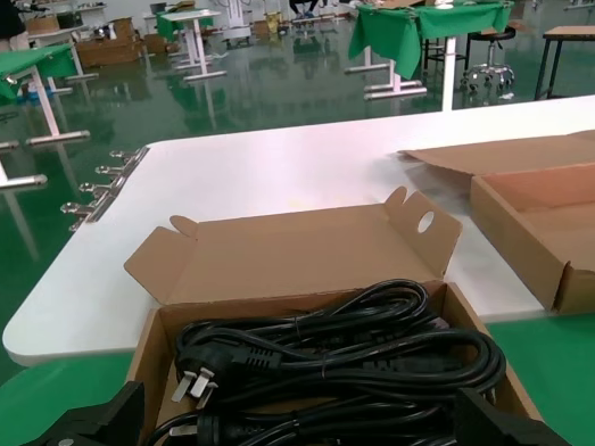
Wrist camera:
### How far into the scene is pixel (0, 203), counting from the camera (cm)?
It's roughly 254.4 centimeters from the lens.

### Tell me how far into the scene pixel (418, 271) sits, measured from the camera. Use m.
It's 0.385 meters away.

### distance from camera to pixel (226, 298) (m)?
About 0.361 meters from the camera.

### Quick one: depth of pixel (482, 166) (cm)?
Approximately 53.2 centimeters.

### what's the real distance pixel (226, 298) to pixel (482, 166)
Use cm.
approx 34.8 centimeters

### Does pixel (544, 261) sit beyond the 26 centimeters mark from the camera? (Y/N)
Y

